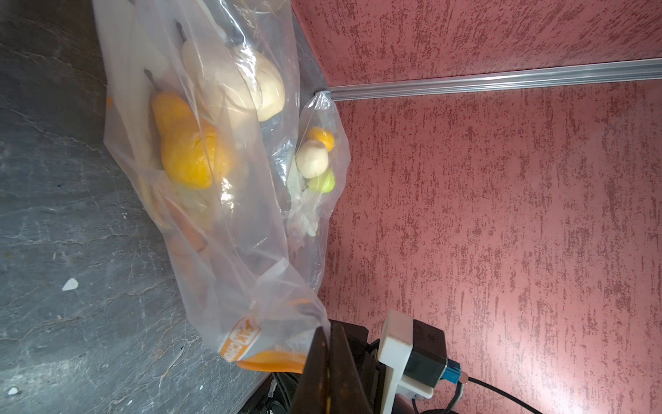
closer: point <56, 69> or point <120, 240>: point <56, 69>
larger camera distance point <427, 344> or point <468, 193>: point <468, 193>
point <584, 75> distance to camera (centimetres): 63.3
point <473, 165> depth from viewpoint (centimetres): 70.8
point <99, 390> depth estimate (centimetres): 19.8
